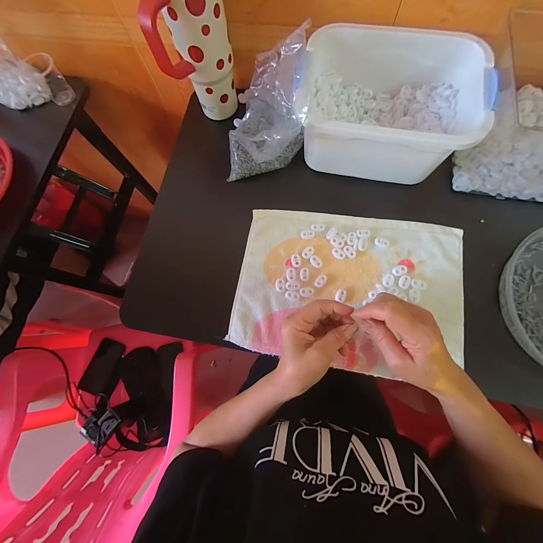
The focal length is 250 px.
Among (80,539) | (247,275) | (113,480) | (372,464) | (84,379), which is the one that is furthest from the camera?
(84,379)

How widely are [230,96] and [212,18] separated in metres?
0.12

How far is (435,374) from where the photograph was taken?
25.3cm

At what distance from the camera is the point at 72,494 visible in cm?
61.1

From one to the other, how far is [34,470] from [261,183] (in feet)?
3.95

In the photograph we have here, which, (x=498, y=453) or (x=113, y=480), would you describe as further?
(x=113, y=480)

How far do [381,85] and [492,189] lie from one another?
10.00 inches

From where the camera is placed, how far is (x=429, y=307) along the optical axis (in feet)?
1.21

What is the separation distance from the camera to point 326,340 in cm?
28.3

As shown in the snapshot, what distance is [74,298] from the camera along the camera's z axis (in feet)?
4.02

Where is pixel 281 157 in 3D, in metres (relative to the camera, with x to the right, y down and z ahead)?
(0.017, -0.200, 0.437)

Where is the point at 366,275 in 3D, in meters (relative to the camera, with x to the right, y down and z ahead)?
(0.148, 0.007, 0.387)

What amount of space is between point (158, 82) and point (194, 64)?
214 millimetres

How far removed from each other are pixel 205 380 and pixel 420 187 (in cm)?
107.7

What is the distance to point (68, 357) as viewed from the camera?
0.79m

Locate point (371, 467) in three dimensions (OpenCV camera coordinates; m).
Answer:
(0.106, 0.208, 0.264)

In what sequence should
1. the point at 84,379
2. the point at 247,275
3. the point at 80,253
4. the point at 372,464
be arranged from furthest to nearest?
the point at 80,253 > the point at 84,379 > the point at 247,275 > the point at 372,464

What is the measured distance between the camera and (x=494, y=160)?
0.40m

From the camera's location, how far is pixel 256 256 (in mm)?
407

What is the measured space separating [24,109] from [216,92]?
46.5 cm

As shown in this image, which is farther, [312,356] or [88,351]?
[88,351]

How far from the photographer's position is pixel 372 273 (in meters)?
0.39

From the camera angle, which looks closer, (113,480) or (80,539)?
(80,539)
